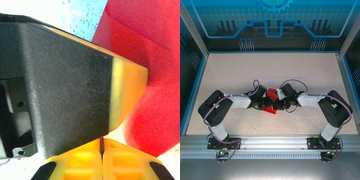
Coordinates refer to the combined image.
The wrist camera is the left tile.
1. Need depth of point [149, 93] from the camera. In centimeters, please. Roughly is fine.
9 cm.
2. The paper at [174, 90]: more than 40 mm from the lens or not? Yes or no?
Yes.
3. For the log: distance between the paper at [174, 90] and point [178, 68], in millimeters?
12 mm.
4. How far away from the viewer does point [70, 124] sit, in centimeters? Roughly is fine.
6 cm.
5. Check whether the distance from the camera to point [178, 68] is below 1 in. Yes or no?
No.
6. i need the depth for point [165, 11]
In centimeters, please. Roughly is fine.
8 cm.
